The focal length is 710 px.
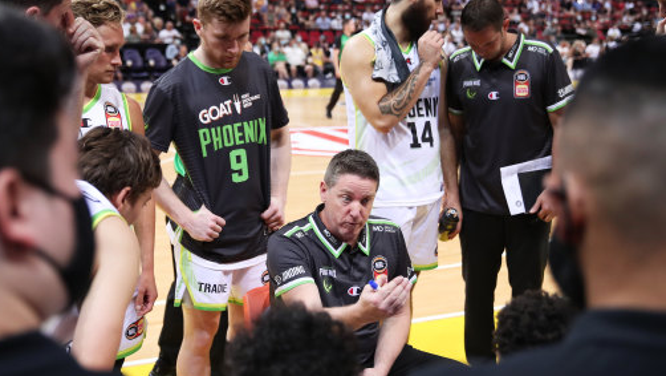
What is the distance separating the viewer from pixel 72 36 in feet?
7.96

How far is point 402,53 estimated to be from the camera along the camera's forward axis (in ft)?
12.8

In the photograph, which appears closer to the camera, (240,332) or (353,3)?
(240,332)

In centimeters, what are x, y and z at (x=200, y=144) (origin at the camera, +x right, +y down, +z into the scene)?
(-66, -22, 355)

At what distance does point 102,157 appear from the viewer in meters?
2.21

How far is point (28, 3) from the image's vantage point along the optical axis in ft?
7.37

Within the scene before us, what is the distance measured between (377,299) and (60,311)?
5.74 feet

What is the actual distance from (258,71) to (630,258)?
3040mm

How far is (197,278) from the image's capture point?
11.9ft

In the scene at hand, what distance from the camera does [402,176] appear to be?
3944 mm

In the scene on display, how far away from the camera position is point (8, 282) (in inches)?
31.5

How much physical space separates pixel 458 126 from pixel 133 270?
265cm

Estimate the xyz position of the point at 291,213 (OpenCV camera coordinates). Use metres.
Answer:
(-0.44, 0.26, 7.46)

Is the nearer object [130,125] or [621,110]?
[621,110]

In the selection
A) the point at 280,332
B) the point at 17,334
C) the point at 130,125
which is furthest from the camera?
the point at 130,125

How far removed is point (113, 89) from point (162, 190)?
55 cm

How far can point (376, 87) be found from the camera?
3793 millimetres

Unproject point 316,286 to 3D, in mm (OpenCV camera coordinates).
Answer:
(-72, 421, 3068)

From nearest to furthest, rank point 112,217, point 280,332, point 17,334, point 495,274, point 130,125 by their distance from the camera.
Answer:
point 17,334, point 280,332, point 112,217, point 130,125, point 495,274

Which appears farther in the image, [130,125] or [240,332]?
[130,125]

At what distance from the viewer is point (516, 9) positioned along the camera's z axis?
27857 millimetres

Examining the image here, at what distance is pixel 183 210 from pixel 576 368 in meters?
2.86

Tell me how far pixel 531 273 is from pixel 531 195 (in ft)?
1.41
